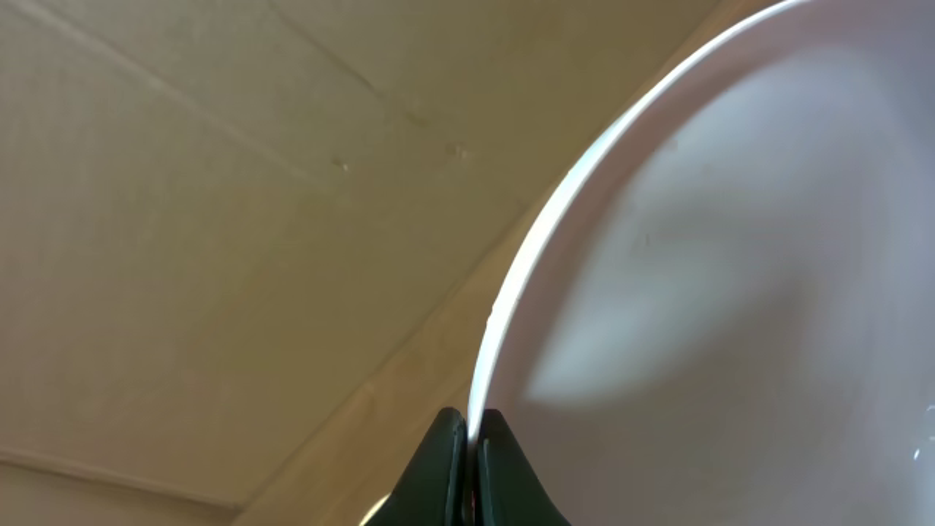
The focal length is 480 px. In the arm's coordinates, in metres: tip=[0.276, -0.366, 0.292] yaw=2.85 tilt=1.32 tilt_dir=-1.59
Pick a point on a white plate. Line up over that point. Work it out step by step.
White plate: at (703, 373)
Going straight down, the gripper lands at: (568, 475)
Gap right in the image: about 0.035 m
Gap up in the image: about 0.019 m
Image right, in the arm's axes = (cos(yaw), sin(yaw)) = (cos(2.85), sin(2.85)) = (-0.958, 0.287)
Image up, in the arm's axes = (-sin(yaw), cos(yaw)) = (-0.287, -0.958)
Move = gap right * image right + gap up * image up = 0.035 * (-0.958, 0.287) + 0.019 * (-0.287, -0.958) = (-0.039, -0.008) m
Goal = tip + move = (0.276, -0.366) + (-0.039, -0.008) = (0.237, -0.374) m
Distance to move = sqrt((-0.039)^2 + (-0.008)^2) = 0.040 m
Lined up already (within 0.02 m)? 0.040 >= 0.02, so no
